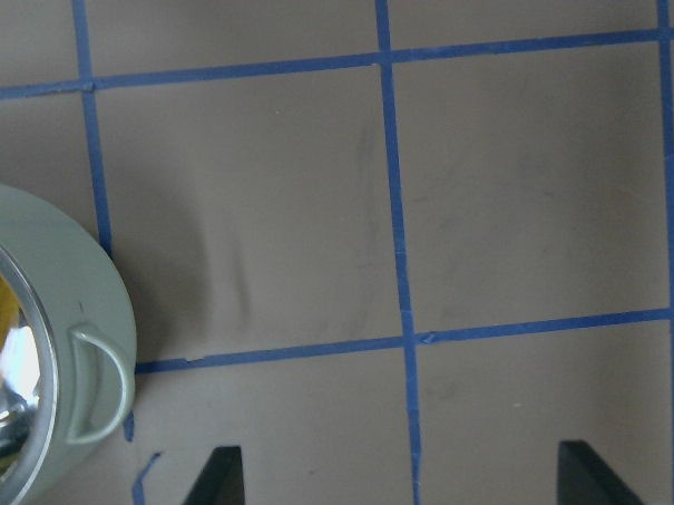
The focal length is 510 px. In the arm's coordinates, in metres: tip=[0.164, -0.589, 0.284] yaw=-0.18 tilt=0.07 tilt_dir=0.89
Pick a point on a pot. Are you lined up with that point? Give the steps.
Pot: at (68, 329)
Going straight down, the gripper lands at: (363, 326)
Offset right in the image ~ -0.183 m
Offset up in the image ~ 0.021 m
Image right, in the arm's axes = (cos(yaw), sin(yaw)) = (cos(-0.18), sin(-0.18)) = (0.984, -0.179)
Image up, in the arm's axes = (-sin(yaw), cos(yaw)) = (0.179, 0.984)
Move = offset right * image right + offset up * image up = -0.183 * (0.984, -0.179) + 0.021 * (0.179, 0.984) = (-0.176, 0.053) m
Target = tip + move = (0.164, -0.589) + (-0.176, 0.053) = (-0.012, -0.536) m
Distance to move = sqrt((-0.176)**2 + 0.053**2) = 0.184 m
Lined up (within 0.02 m)? 0.184 >= 0.02, so no
